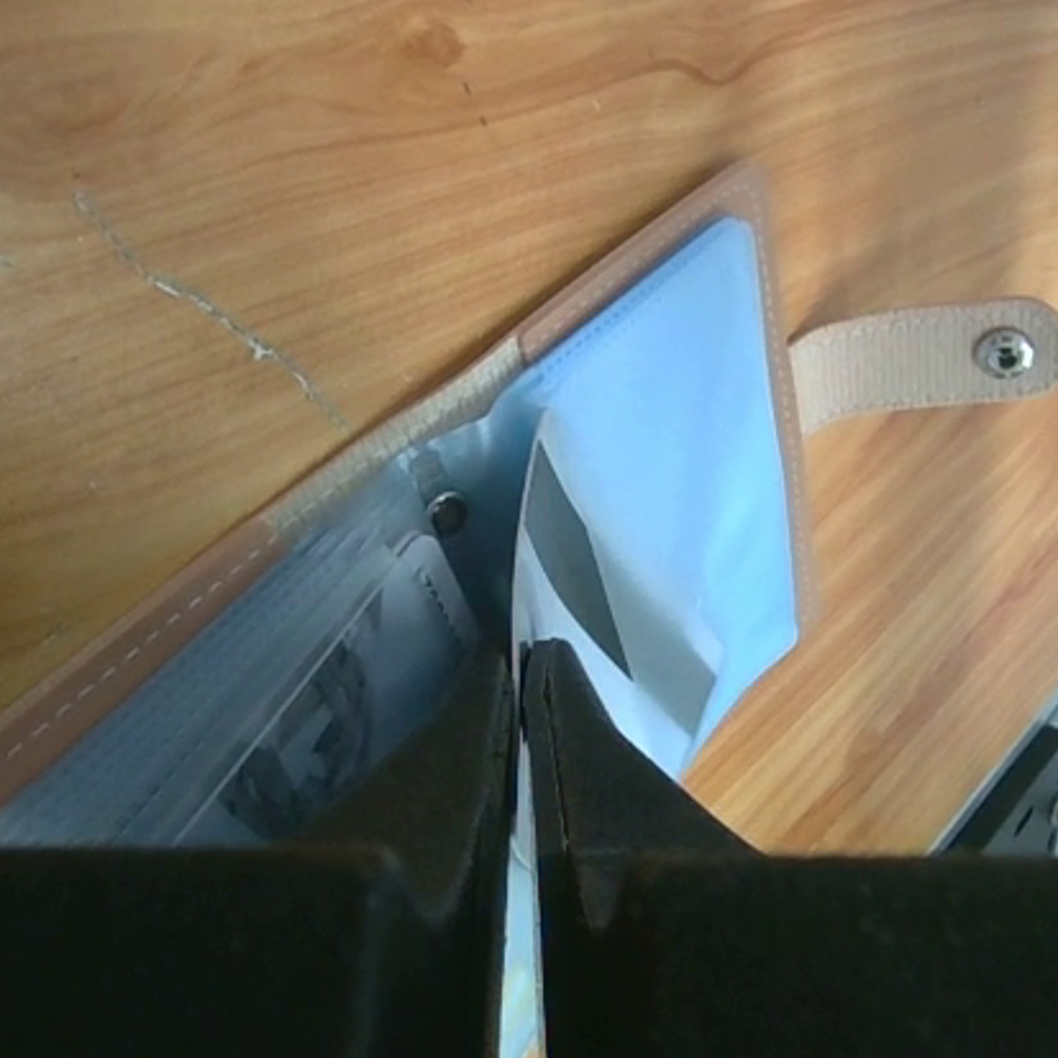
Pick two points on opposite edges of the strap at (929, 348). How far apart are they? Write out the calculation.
Physical size ≈ 1.9 cm
Opposite edges: (922, 308), (939, 406)
Size in pixels = sqrt((939 - 922)^2 + (406 - 308)^2) = 99 px
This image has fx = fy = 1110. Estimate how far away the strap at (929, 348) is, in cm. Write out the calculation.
Distance = focal length * physical size / size in pixels = 1110 * 1.9 / 99 = 21.3 cm
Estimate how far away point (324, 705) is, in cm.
13.3
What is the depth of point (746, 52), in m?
0.178
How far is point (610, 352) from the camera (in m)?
0.159
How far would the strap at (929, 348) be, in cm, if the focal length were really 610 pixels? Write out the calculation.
Distance = focal length * physical size / size in pixels = 610 * 1.9 / 99 = 11.7 cm
